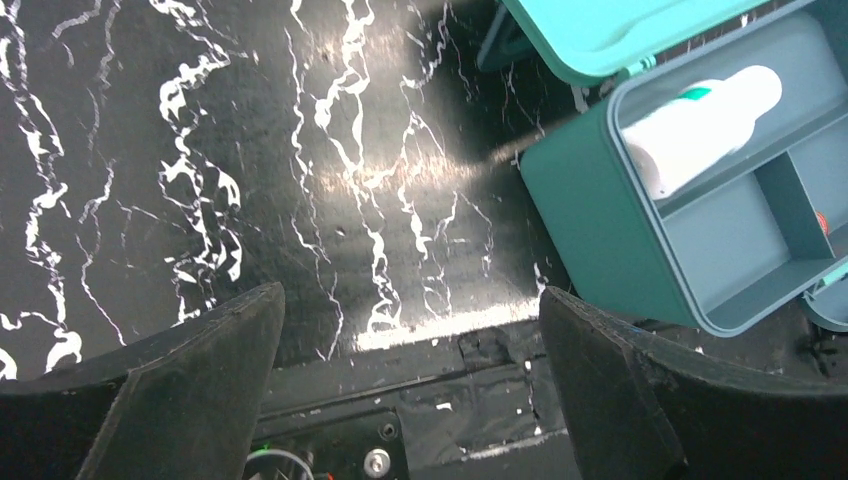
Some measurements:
Question: To reach the lid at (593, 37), what x, y, z offset in meters should be added to the fingertip position? Axes are the camera's: x forward, y left, z up.
Answer: (0.120, -0.114, 0.148)

Question: To reach the bottle, what x, y, z offset in meters should be added to the fingertip position? Axes are the camera's: x forward, y left, z up.
Answer: (0.113, -0.176, 0.089)

